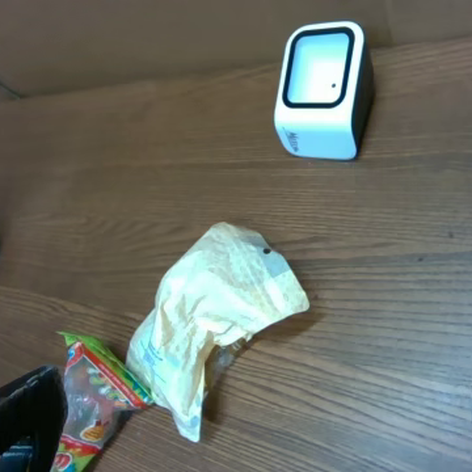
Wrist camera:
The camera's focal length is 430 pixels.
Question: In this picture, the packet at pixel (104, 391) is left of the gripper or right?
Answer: Left

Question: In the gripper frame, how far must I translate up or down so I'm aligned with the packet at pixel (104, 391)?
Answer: Down 24.8 centimeters

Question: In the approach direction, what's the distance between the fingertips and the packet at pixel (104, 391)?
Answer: 24.6 centimeters

